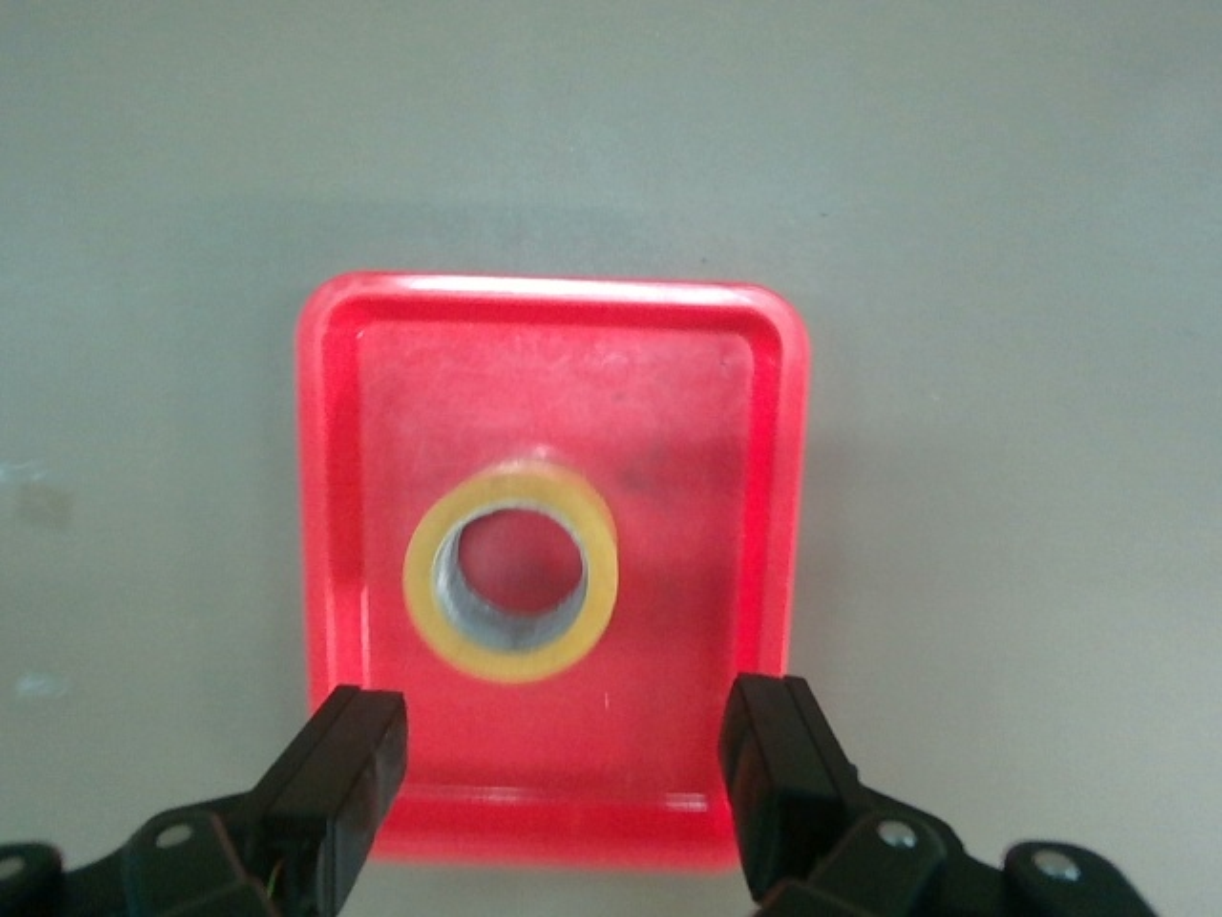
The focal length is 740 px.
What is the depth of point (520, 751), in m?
0.45
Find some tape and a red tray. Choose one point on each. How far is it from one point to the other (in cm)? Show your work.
Tape: pixel (514, 663), depth ≈ 39.0 cm
Red tray: pixel (688, 480), depth ≈ 42.0 cm
Gap across the image ≈ 13.5 cm
Depth gap = 42.0 − 39.0 = 3.0 cm
Total distance = √(gap across the image² + depth gap²) = √(13.5² + 3.0²) = 13.8 cm
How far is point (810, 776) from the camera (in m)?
0.15
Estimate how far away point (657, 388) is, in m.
0.41
